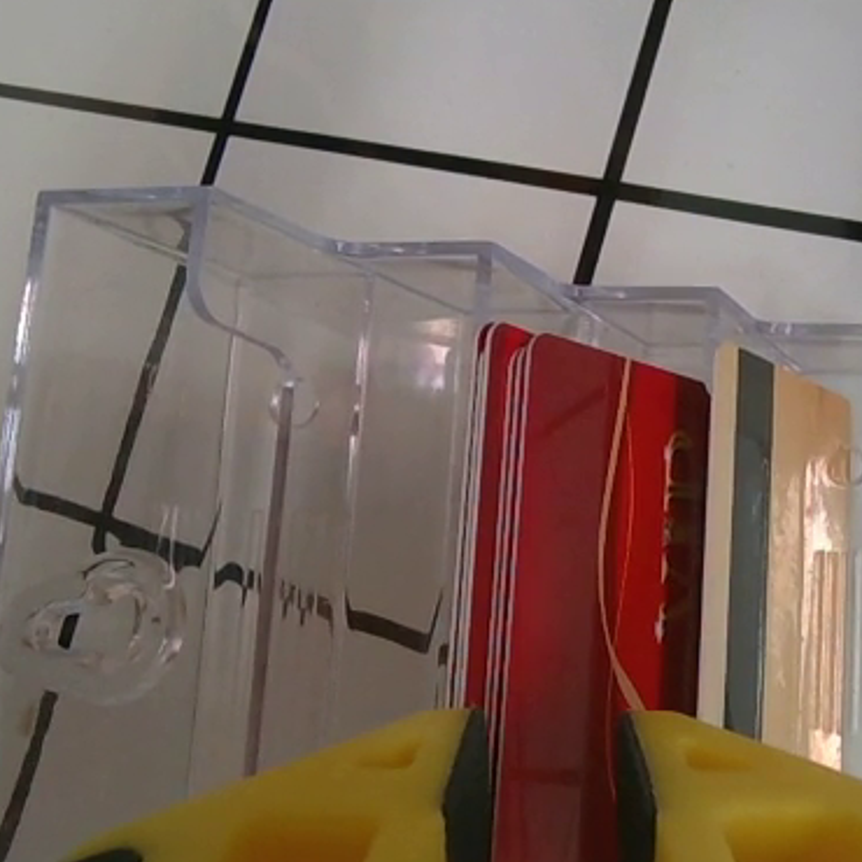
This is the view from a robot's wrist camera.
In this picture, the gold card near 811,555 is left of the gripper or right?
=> right
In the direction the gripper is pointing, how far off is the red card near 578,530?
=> 26 mm
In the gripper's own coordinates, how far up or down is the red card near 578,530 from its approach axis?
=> up by 10 mm
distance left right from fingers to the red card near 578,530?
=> right by 3 mm
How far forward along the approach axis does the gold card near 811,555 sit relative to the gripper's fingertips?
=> 51 mm
